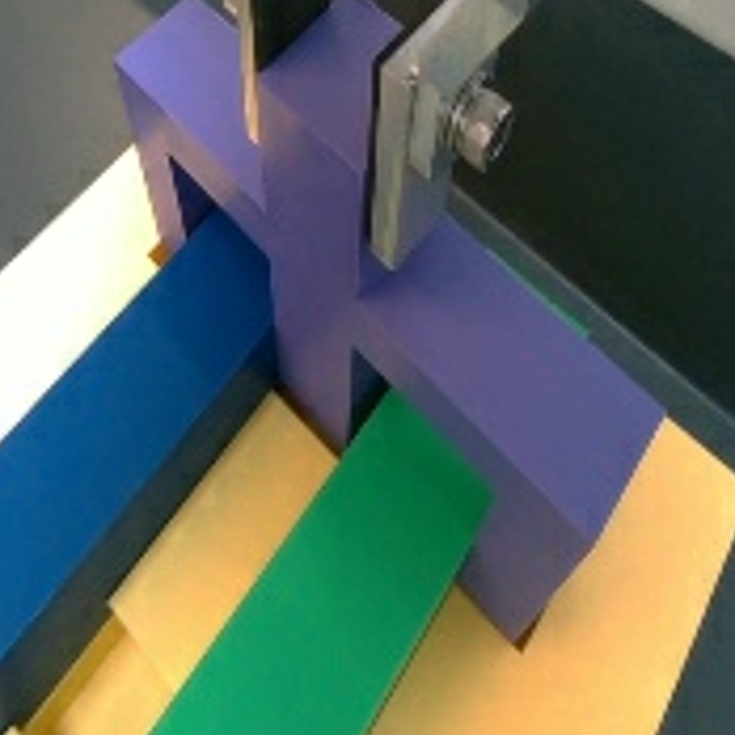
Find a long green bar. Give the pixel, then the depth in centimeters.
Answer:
(306,673), 16.1 centimeters

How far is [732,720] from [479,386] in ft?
0.546

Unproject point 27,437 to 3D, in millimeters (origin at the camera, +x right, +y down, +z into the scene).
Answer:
(-94, 15, 175)

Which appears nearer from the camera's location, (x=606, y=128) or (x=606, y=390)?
(x=606, y=390)

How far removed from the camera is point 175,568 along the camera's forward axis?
0.192m

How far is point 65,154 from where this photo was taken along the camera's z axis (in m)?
0.315

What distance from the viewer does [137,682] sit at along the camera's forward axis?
0.203 metres

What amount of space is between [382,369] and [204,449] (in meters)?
0.062

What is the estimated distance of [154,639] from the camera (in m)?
0.184

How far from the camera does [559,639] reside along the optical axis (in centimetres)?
19.7

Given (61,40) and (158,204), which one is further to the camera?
(61,40)

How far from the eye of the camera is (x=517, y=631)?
18.5cm

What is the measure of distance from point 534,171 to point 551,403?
6.58 inches

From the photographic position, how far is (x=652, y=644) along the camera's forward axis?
19.9cm

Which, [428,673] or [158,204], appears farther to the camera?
[158,204]

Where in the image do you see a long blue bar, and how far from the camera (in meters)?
[40,504], 0.169 meters

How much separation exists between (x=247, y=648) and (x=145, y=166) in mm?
125

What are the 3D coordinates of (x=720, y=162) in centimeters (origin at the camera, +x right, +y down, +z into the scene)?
(12.6, -5.5, 24.3)

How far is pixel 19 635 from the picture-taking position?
15.7cm
